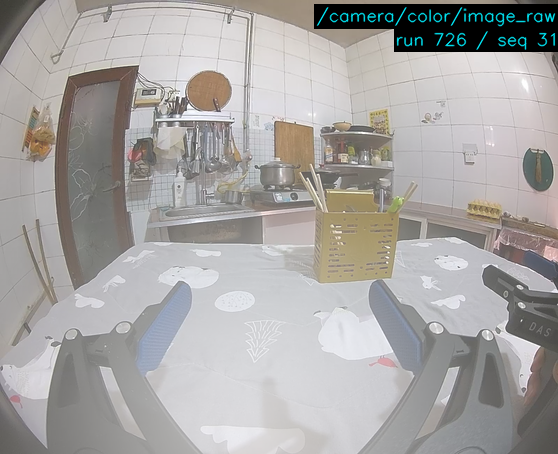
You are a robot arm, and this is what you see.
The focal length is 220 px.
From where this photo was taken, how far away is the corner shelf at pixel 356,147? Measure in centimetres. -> 206.5 cm or so.
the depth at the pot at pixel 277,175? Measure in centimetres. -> I'd estimate 142.5 cm.
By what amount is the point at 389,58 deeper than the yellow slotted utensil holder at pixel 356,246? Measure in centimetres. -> It's 123.2 cm deeper.
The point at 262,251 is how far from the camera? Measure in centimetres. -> The camera is 52.4 cm from the point at 262,251.
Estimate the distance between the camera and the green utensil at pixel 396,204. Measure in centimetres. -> The depth is 34.9 cm.
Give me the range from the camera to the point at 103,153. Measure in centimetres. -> Around 110.1 cm.
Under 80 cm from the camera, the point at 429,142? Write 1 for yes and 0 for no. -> 0
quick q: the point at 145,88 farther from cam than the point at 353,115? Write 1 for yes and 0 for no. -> 0
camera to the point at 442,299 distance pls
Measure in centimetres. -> Somewhere near 27.1 cm.
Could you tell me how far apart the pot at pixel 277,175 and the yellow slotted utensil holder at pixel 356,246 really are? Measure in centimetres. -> They're about 112.5 cm apart.
